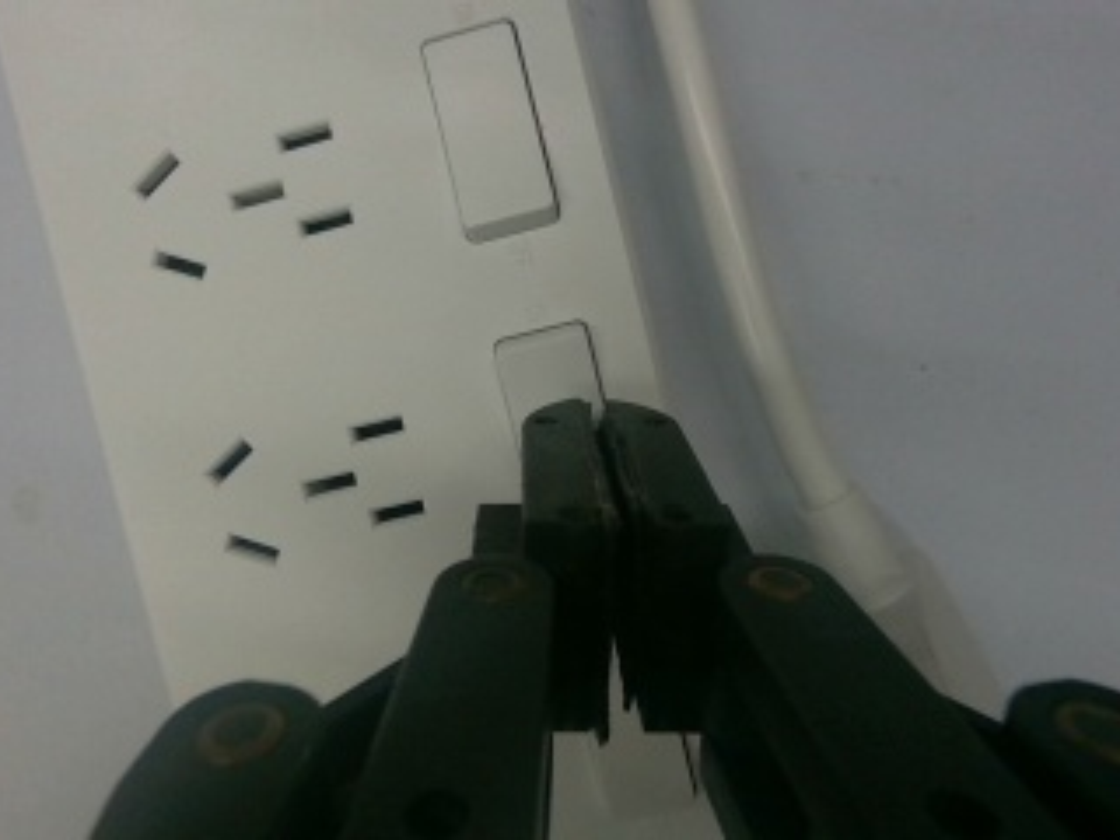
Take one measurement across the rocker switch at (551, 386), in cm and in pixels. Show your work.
True span ~ 1.4 cm
Endpoints: (505, 399), (596, 374)
Span in the image = sqrt((596 - 505)**2 + (399 - 374)**2) = 94 px
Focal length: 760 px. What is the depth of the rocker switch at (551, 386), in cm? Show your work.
Depth = focal length * true span / span in the image = 760 * 1.4 / 94 = 11.3 cm
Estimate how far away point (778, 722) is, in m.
0.057
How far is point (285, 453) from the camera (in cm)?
11.4
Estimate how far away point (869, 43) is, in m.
0.129
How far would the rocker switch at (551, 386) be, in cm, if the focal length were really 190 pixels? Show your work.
Depth = focal length * true span / span in the image = 190 * 1.4 / 94 = 2.8 cm
